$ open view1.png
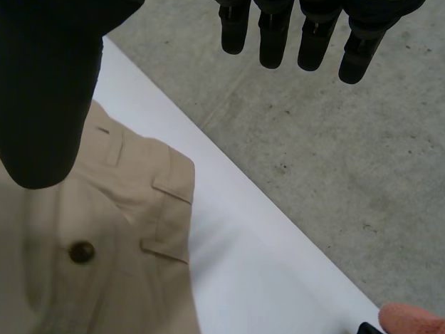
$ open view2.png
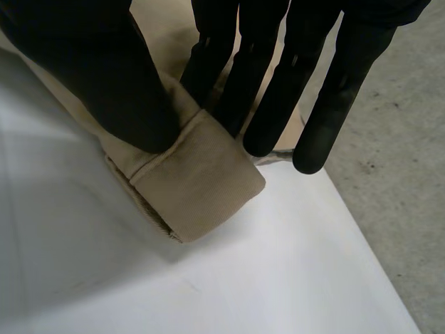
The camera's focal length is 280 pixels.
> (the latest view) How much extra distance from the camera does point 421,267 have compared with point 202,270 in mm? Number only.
307
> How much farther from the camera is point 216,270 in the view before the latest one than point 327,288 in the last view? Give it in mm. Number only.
77
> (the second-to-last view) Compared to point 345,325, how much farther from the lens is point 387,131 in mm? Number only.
74
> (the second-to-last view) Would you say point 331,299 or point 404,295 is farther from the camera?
point 404,295
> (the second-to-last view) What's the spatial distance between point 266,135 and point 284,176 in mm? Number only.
99
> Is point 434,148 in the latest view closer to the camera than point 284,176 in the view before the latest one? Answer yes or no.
yes
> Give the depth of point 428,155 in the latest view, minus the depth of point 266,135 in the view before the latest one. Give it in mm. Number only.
-153
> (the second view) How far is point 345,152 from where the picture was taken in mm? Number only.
553
